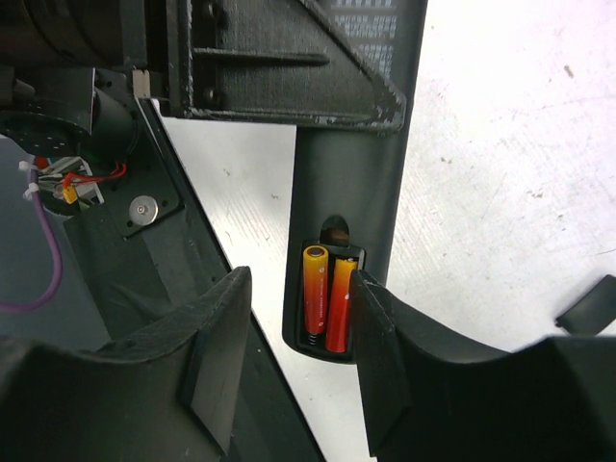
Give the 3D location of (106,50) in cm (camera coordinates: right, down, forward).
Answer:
(-8.7, -7.9, 16.4)

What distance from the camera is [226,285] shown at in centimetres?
12.2

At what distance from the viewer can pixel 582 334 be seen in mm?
294

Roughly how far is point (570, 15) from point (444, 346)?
1.282 ft

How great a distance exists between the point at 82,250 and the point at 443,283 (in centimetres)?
34.3

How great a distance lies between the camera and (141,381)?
0.05 meters

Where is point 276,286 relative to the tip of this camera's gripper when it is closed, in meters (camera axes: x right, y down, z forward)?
(-0.024, 0.032, 0.194)

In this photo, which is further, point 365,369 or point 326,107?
point 326,107

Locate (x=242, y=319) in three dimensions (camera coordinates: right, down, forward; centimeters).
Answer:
(-2.2, 3.1, 13.1)

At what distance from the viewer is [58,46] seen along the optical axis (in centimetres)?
16.9

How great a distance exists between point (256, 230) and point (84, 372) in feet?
1.01

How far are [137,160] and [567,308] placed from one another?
15.96 inches

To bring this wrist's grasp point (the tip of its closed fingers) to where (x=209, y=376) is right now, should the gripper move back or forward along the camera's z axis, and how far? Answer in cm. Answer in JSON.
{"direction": "back", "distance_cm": 6.2}

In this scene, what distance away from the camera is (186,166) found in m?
0.37

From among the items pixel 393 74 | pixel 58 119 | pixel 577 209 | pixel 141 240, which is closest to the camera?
pixel 393 74

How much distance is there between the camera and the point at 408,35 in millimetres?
141

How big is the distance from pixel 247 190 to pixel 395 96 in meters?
0.23

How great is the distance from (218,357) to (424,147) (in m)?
0.29

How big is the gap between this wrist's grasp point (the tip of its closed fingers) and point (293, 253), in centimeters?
2.5

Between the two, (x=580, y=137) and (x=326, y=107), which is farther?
(x=580, y=137)

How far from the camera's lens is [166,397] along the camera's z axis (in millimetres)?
60

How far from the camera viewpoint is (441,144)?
0.34 m

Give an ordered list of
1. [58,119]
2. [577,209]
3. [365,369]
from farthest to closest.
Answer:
[577,209] → [58,119] → [365,369]

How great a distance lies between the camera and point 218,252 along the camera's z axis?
35.5 centimetres

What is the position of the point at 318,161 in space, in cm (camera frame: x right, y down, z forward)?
(0.5, -2.9, 16.0)

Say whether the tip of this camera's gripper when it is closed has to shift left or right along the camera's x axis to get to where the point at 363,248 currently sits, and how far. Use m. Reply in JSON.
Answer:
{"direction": "right", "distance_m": 0.027}
